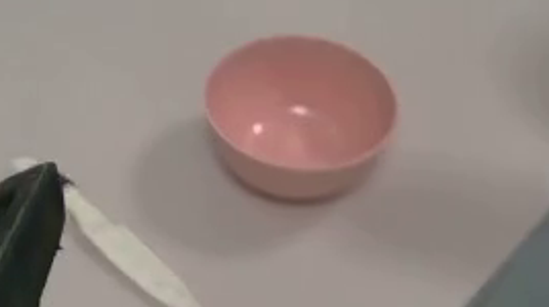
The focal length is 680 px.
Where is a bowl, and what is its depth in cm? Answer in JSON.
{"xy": [302, 113], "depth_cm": 57.1}
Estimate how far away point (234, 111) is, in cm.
54.6
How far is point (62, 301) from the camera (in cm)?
46.2
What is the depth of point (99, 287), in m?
0.471
